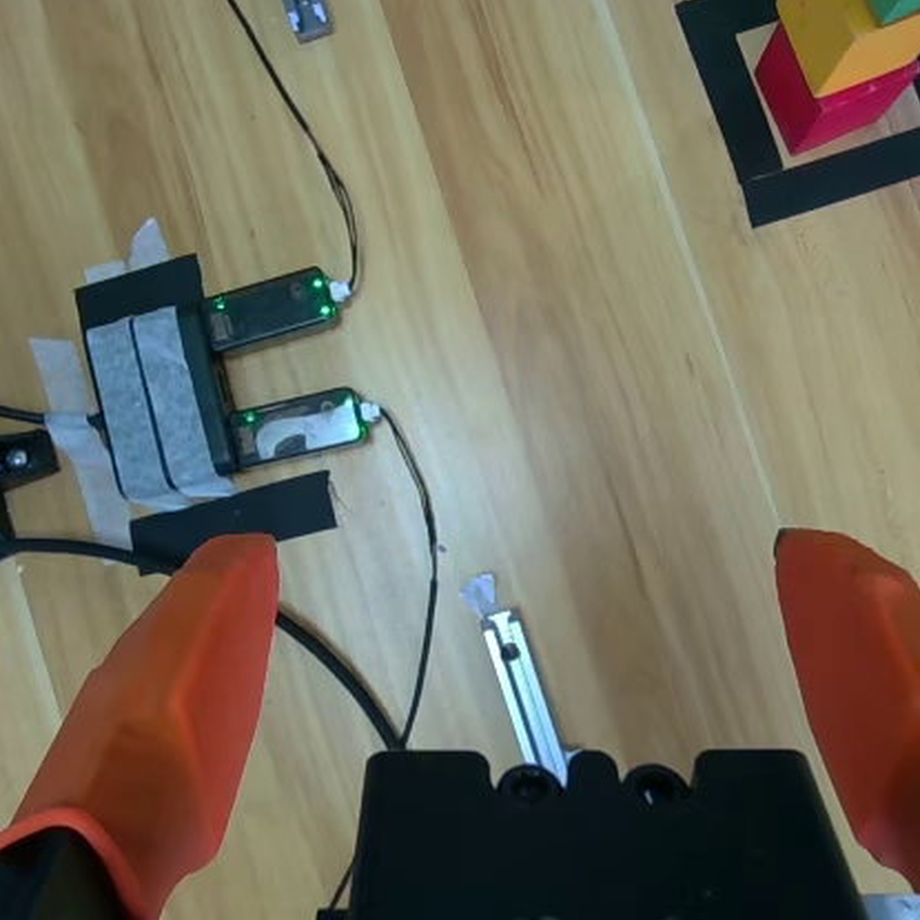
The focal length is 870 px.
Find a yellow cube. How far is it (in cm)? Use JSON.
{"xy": [841, 45], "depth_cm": 29.0}
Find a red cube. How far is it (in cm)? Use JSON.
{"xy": [808, 118], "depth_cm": 33.8}
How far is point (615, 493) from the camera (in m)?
0.363
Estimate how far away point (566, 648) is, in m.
0.363
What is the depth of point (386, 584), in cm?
36.7
